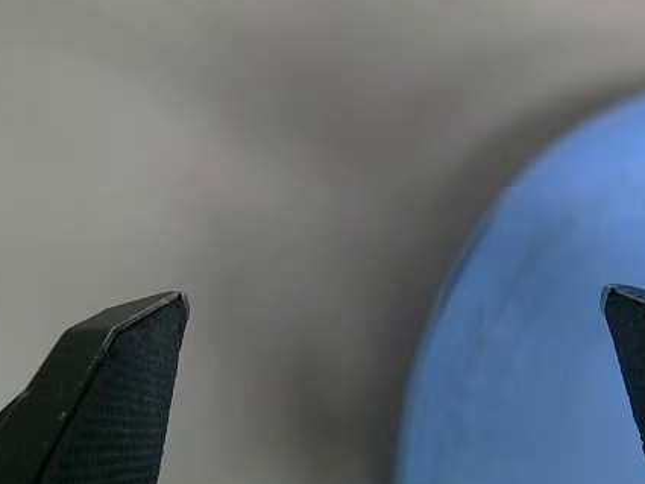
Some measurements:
how much farther is the spot at 381,22 compared to the spot at 509,477
I need it in cm. Reply in plain English.
=> The gap is 3.1 centimeters.
What is the depth value of the spot at 427,146 (cm)? Reply in plain English.
=> Approximately 16.0 centimeters.
From the camera, how far is the spot at 308,184 (cm)? Reply in plain English.
=> Roughly 15.4 centimeters.
